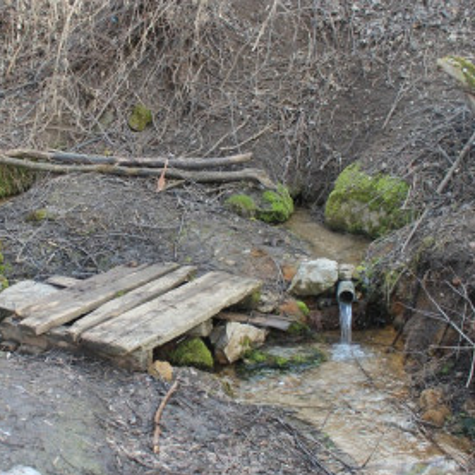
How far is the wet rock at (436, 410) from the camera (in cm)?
439.6
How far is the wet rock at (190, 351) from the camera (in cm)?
495.7
